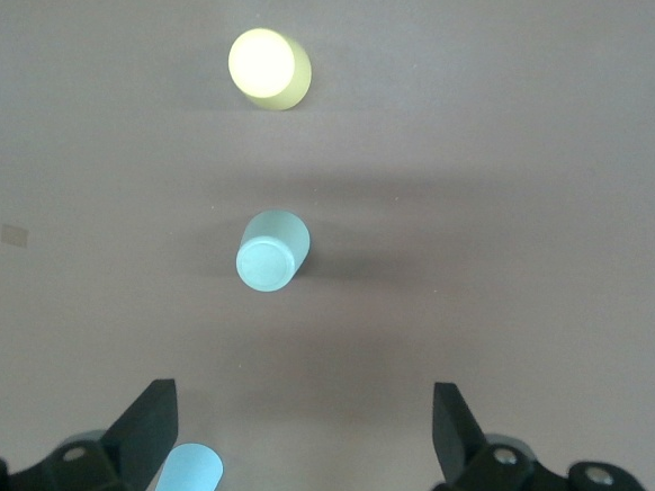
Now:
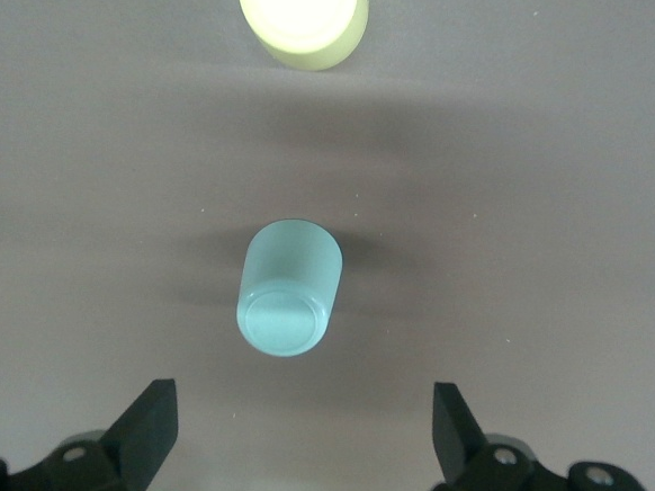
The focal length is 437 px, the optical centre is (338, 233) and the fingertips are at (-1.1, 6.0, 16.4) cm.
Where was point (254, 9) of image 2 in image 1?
[237, 76]
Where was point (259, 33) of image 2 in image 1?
[241, 88]
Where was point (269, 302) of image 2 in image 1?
[257, 250]
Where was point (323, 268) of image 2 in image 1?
[295, 235]
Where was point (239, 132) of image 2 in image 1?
[235, 153]
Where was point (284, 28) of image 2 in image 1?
[254, 85]
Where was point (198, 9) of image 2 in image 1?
[206, 78]
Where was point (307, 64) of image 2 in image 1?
[274, 105]
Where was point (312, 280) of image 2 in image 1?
[286, 238]
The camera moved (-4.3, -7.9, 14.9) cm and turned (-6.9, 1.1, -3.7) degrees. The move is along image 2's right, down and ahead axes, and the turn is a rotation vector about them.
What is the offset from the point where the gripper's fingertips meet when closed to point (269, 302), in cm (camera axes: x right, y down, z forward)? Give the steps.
In image 1: (257, 250)
Lens distortion: small
With the camera's turn undone = (257, 250) rotated by (6.9, -1.1, 3.7) degrees = (249, 192)
Parallax in y = 192 - 302 = -110 px
Pixels from centre = 192 - 233 = -41 px
Depth = (focal length * move down - pixels from centre * move ahead) / parallax = (437 * (-7.9) - (-41) * 14.9) / (-110) = (-3452.3 - (-610.9)) / (-110) = -2841.4 / (-110) = 25.8 cm
Right of the camera = (x - centre x) * depth / focal length = (269 - 338) * 25.8 / 437 = -4.1 cm
Down from the camera = (y - centre y) * depth / focal length = (302 - 233) * 25.8 / 437 = 4.1 cm
Offset = (right, down, depth) - fingertips = (-4.1, 4.1, 25.8) - (-1.1, 6.0, 16.4) = (-3.0, -1.9, 9.4) cm
Between the fingers? no
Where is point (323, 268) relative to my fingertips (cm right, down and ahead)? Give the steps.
In image 1: (295, 235)
Lens distortion: small
With the camera's turn undone = (295, 235) rotated by (6.9, -1.1, 3.7) degrees = (288, 179)
Parallax in y = 179 - 268 = -89 px
Pixels from centre = 179 - 233 = -54 px
Depth = (focal length * move down - pixels from centre * move ahead) / parallax = (437 * (-7.9) - (-54) * 14.9) / (-89) = (-3452.3 - (-804.6)) / (-89) = -2647.7 / (-89) = 29.7 cm
Right of the camera = (x - centre x) * depth / focal length = (323 - 338) * 29.7 / 437 = -1.0 cm
Down from the camera = (y - centre y) * depth / focal length = (268 - 233) * 29.7 / 437 = 2.4 cm
Offset = (right, down, depth) - fingertips = (-1.0, 2.4, 29.7) - (-1.1, 6.0, 16.4) = (0.1, -3.6, 13.3) cm
Between the fingers? no
